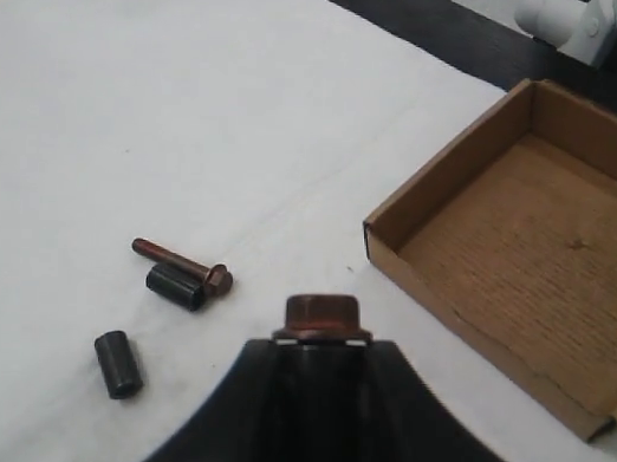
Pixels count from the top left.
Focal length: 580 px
Prompt: Tell me how far into the scene pixel [547, 386] sits, measured from the camera. (Unit: millimeters) Format: JSON
Response: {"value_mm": 284}

Prompt: I'd like the distance from the camera to pixel [137, 391]. (Unit: millimeters) Format: JSON
Response: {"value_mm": 334}

Prompt: I want to know how far pixel [307, 307] is from the camera. (Unit: millimeters) Format: JSON
Response: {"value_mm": 114}

Prompt: What distance is pixel [475, 21] from the camera at (millimeters)? Format: JSON
Response: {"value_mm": 483}

